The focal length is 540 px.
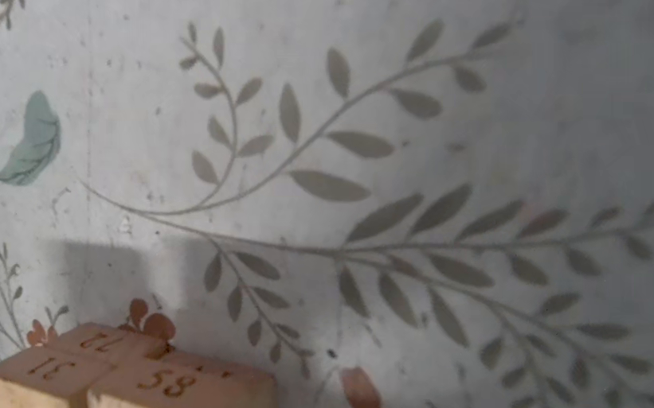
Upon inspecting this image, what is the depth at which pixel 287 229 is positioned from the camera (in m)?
0.10

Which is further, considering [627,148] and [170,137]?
[170,137]

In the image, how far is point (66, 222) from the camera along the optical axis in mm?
115

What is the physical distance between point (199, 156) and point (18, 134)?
5.0cm

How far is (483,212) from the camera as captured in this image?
8.6 cm

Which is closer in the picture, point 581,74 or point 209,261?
point 581,74

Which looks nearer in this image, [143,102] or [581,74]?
[581,74]

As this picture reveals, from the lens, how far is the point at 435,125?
86 millimetres

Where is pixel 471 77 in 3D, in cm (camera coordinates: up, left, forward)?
(1.6, -1.8, 8.4)

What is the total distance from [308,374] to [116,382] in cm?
3.6

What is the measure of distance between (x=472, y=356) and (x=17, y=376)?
0.08 metres

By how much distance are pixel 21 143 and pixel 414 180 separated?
0.09 metres

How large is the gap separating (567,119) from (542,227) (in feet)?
0.04

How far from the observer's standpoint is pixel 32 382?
89 millimetres

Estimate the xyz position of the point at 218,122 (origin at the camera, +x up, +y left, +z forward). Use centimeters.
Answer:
(1.4, 2.0, 9.8)

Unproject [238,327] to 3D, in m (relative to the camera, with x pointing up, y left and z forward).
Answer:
(-0.023, 0.018, 0.103)

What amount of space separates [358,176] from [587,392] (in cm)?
4.4

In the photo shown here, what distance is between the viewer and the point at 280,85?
0.09 m

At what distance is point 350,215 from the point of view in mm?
92

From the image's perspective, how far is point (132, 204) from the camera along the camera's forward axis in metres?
0.11

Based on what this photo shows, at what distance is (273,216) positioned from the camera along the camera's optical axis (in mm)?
97
